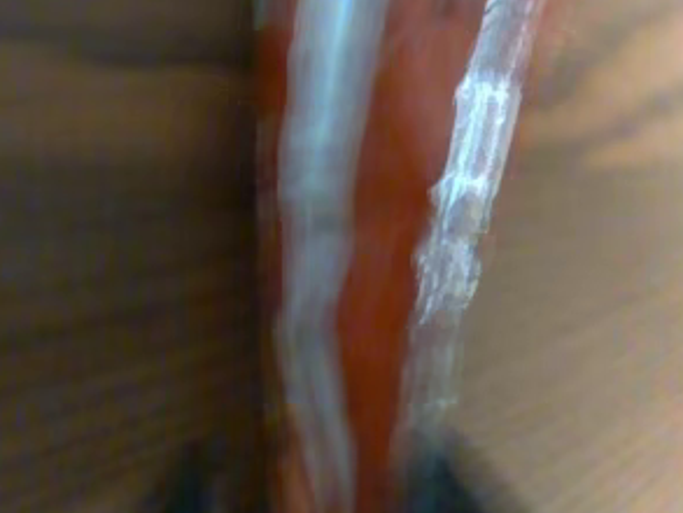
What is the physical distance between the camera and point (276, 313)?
12.2 cm

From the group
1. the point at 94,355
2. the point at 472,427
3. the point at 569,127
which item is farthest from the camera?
the point at 569,127

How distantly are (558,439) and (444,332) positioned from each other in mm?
52

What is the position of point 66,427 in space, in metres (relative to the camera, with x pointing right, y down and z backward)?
(-0.037, 0.023, -0.101)

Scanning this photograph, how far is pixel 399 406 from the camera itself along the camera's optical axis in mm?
117

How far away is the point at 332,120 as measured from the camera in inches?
4.72

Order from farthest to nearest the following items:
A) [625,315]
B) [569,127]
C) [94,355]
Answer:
[625,315] > [569,127] > [94,355]

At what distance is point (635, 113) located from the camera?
0.206 m

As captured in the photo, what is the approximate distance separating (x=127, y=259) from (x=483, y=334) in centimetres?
8.5

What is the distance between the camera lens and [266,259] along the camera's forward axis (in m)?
0.122

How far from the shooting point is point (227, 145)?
0.117 metres

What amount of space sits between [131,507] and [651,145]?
0.558 feet

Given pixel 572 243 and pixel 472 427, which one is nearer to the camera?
pixel 472 427

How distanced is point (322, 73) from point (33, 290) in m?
0.055

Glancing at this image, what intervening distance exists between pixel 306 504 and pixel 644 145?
14.4 cm

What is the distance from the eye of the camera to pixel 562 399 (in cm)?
18.7

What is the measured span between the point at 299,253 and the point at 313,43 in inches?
1.32

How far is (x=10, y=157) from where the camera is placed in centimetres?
9.4

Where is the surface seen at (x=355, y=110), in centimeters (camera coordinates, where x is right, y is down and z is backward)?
(0.2, -2.3, -12.0)

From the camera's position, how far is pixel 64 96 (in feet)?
0.322

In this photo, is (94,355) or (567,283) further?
(567,283)

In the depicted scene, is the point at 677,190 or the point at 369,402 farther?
the point at 677,190

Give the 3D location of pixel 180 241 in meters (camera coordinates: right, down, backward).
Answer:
(-0.024, -0.002, -0.112)
